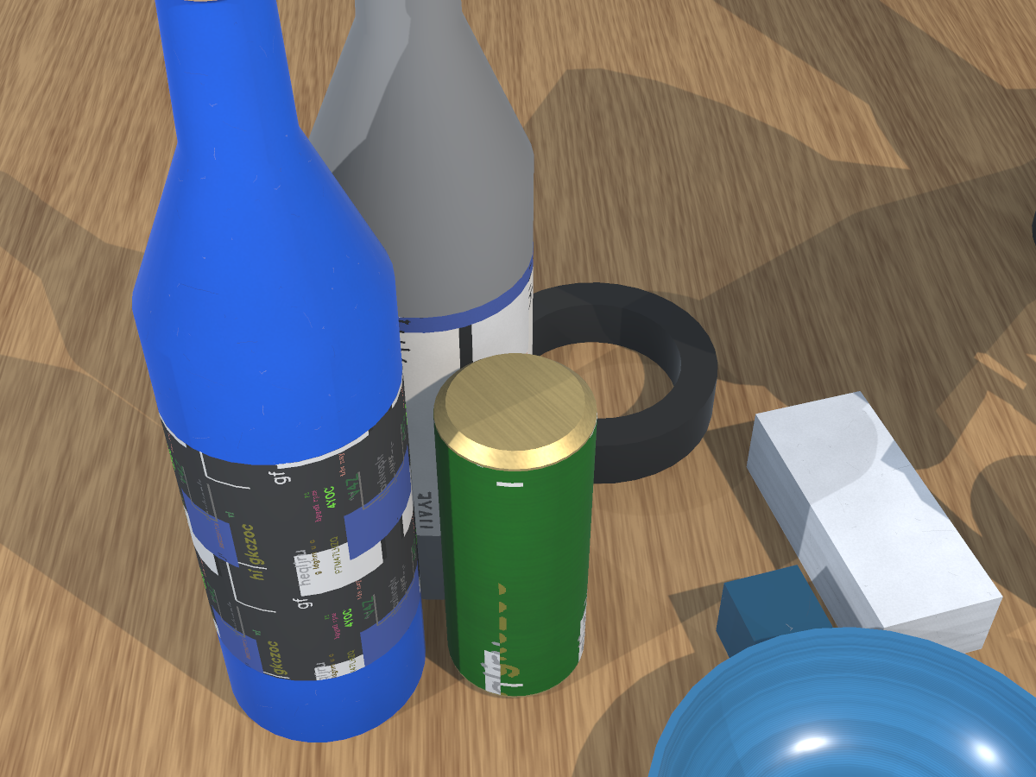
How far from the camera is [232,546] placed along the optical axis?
1.375ft

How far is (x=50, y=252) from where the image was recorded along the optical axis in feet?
2.304

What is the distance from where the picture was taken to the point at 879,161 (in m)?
0.762

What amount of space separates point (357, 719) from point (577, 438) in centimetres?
14.6

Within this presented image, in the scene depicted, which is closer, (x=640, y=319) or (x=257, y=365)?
(x=257, y=365)

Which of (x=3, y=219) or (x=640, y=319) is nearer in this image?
(x=640, y=319)

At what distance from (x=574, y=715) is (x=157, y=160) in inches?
16.87

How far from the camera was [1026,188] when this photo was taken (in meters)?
0.743

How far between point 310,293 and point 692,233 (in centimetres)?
38.7

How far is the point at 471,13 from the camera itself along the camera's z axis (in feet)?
2.905

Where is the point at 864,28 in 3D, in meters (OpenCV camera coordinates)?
(0.225, -0.234, 0.871)

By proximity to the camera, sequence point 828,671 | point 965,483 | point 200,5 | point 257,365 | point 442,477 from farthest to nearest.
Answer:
point 965,483 → point 828,671 → point 442,477 → point 257,365 → point 200,5

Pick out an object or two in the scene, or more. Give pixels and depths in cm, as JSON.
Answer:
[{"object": "block", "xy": [868, 525], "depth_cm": 52.5}]

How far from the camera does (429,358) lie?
1.470ft

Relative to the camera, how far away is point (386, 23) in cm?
38.8

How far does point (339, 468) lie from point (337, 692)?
0.112 meters

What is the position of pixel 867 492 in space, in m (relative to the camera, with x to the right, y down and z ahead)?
(0.140, 0.042, 0.537)

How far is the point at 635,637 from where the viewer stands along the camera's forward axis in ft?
1.727
